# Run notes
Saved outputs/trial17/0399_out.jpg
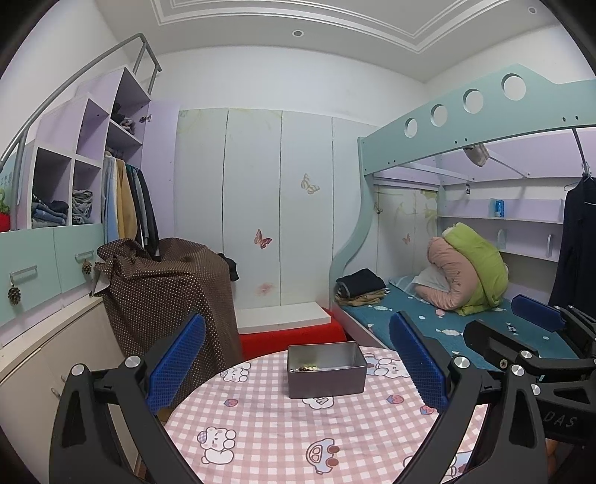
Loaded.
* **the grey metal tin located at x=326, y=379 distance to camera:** 0.36 meters
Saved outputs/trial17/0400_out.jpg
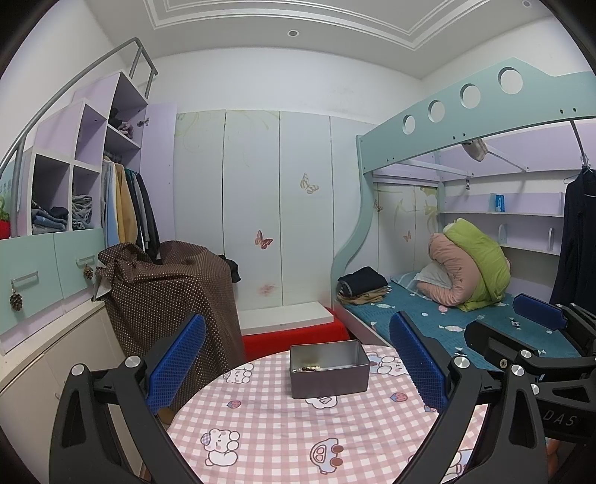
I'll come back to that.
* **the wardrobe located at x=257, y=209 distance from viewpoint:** 1.59 meters
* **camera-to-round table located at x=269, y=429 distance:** 0.29 meters
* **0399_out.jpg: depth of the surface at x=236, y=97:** 1.43 meters
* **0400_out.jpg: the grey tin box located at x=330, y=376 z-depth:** 0.36 meters
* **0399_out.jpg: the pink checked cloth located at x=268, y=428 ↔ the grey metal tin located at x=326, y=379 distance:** 0.14 meters
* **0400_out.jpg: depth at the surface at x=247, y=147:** 1.51 meters
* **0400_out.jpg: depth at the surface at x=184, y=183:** 1.43 meters
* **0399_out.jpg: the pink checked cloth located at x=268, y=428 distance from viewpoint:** 0.29 meters
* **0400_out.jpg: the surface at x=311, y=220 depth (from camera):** 1.69 meters
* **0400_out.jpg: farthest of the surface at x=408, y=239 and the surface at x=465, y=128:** The surface at x=408, y=239
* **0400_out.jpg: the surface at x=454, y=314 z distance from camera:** 1.17 meters
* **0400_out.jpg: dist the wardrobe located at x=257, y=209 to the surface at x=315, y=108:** 0.95 meters
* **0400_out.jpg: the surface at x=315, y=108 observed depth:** 1.60 meters
